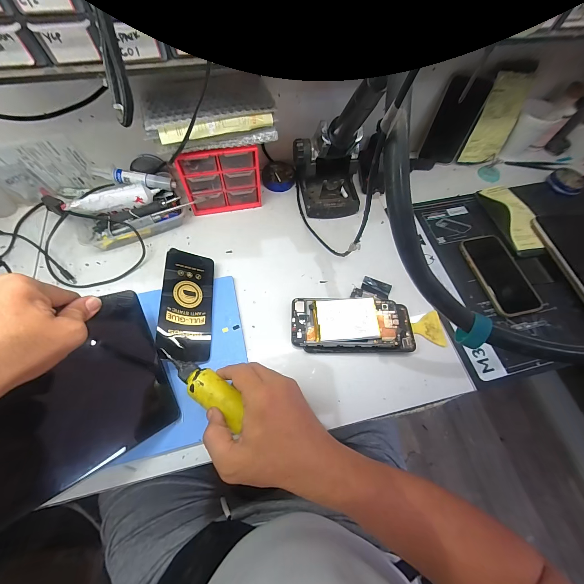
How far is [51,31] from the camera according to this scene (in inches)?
9.45

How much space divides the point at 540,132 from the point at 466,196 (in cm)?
21.8

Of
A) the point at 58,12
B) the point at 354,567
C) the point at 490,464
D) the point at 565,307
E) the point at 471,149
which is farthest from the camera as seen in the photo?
the point at 490,464

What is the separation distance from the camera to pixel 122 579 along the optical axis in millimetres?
411

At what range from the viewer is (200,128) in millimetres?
354

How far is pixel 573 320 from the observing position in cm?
42.4

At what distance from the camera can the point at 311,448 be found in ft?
0.811

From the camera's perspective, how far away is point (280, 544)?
0.335m

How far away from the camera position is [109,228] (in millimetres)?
426

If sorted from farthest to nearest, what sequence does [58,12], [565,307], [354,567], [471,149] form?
1. [471,149]
2. [565,307]
3. [354,567]
4. [58,12]

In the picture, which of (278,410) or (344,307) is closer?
(278,410)

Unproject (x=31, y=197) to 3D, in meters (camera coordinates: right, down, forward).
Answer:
(-0.459, -0.167, 0.479)

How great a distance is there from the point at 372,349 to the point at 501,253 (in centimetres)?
33.0

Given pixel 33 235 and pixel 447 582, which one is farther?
pixel 33 235

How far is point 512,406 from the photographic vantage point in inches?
42.81

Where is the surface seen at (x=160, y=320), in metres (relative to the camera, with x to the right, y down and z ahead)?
(-0.168, 0.037, 0.347)

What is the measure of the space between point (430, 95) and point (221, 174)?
41.4 centimetres

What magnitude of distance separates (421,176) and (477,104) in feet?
0.482

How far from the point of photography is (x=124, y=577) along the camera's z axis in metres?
0.410

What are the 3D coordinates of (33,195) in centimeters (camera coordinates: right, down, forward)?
(-45.5, -17.0, 47.8)

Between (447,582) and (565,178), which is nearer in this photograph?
(447,582)

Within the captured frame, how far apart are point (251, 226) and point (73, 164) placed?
0.309 m

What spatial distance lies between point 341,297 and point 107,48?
38.9 centimetres
